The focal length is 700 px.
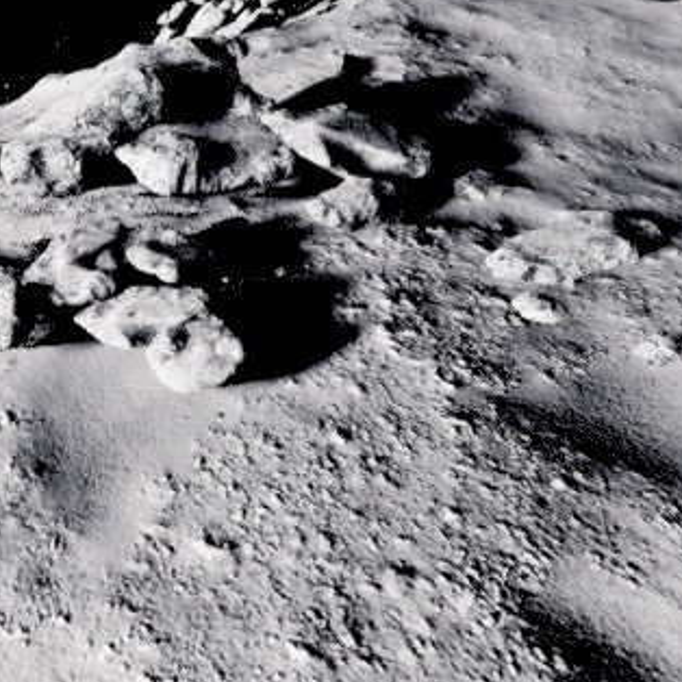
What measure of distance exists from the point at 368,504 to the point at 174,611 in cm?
94

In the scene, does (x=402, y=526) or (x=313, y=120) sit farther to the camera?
(x=313, y=120)

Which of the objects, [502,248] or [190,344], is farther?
[502,248]

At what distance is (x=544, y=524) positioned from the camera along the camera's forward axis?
9.67ft

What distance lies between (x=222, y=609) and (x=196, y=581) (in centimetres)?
17

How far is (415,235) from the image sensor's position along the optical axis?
16.3 ft

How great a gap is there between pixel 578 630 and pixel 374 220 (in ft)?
10.2

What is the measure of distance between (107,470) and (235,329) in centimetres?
126

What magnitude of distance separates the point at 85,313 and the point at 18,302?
0.42 m

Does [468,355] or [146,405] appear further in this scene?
[468,355]

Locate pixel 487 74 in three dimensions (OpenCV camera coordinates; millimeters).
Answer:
(1392, -2635, 7624)

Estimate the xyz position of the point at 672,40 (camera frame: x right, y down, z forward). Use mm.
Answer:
(3652, -3365, 9033)

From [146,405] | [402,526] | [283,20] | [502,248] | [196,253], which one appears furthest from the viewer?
[283,20]

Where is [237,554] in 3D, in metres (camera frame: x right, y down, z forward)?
(-0.43, 0.88, 2.74)

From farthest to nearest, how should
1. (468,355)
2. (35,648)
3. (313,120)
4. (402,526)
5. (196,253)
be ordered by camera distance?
(313,120) > (196,253) > (468,355) > (402,526) > (35,648)

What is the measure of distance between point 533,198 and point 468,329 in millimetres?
1814

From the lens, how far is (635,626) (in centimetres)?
258

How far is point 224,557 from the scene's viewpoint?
2.73 m

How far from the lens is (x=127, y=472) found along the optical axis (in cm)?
309

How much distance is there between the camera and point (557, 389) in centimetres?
365

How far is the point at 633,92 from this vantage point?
24.5 ft

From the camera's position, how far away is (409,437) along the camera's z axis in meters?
3.34

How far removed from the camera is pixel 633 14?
10090 millimetres
